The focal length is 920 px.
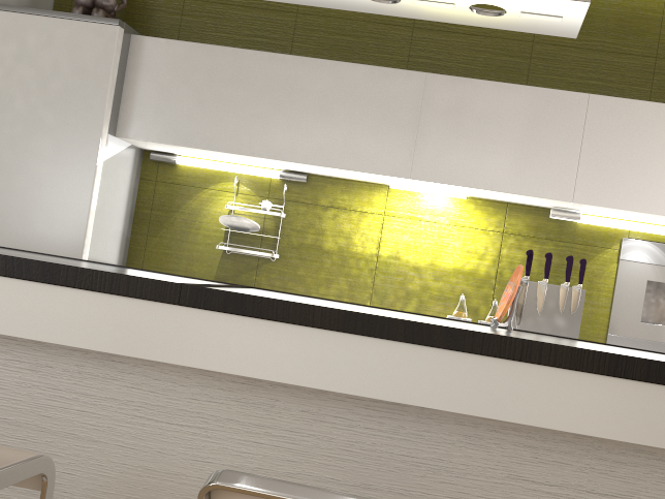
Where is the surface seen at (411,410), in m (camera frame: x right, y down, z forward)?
(0.20, 0.41, 2.34)

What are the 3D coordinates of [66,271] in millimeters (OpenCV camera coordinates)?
(-651, 54, 2273)

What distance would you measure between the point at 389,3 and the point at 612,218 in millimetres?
1717

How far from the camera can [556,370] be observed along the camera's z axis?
2.09 meters

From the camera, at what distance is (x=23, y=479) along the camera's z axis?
1.88 m

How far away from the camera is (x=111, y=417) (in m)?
2.46

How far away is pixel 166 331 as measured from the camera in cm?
223

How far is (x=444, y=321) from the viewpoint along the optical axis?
2.53 m

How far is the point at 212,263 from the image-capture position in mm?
4102

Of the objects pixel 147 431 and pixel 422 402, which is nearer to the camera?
pixel 422 402

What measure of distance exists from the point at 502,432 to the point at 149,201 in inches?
92.3

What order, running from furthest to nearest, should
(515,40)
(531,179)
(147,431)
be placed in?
(515,40) > (531,179) > (147,431)

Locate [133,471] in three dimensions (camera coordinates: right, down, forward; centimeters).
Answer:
(-53, 59, 244)

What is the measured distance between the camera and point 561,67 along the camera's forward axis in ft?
12.8

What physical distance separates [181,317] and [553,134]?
192 centimetres

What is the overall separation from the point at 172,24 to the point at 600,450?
2.82 meters

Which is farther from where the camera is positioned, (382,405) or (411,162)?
(411,162)

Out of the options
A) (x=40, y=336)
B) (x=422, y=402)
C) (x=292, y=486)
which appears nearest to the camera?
(x=292, y=486)

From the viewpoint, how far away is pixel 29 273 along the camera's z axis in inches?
90.1

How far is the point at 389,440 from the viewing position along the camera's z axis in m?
2.34

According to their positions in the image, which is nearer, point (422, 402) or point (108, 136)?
point (422, 402)

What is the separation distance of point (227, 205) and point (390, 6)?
5.32 ft

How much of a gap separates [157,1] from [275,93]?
0.86 m
